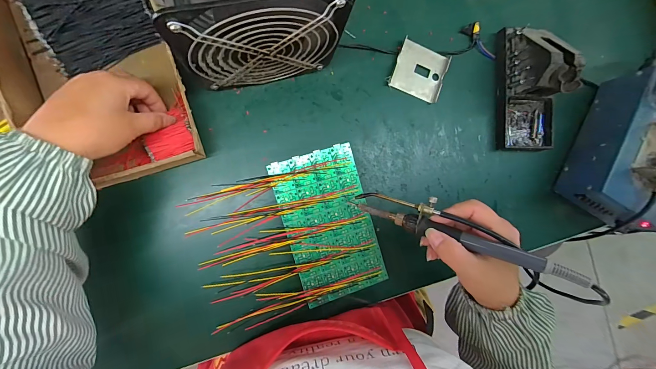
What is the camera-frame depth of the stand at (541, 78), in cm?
36.5
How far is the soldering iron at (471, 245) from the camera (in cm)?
26.9
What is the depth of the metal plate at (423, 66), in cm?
37.5
